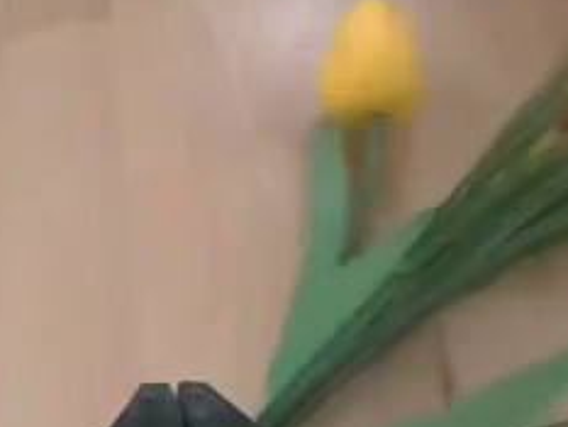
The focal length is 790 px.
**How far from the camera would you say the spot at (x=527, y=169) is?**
~26.0 cm

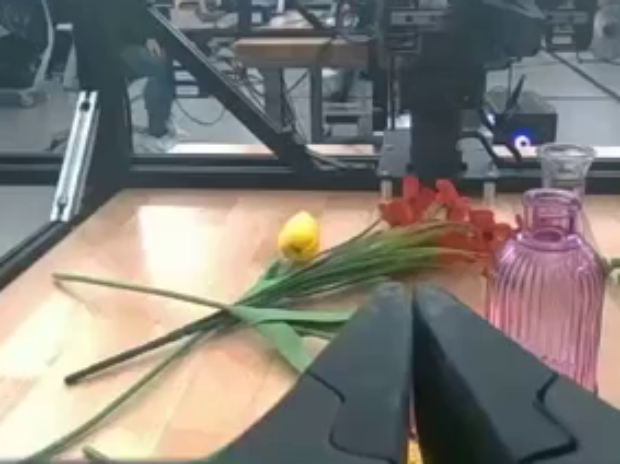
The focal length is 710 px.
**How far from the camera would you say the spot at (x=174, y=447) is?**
~38.4 cm

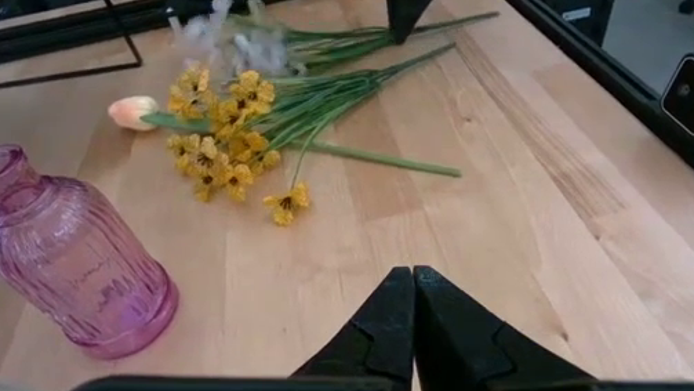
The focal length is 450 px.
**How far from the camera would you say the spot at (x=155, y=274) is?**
~27.1 cm

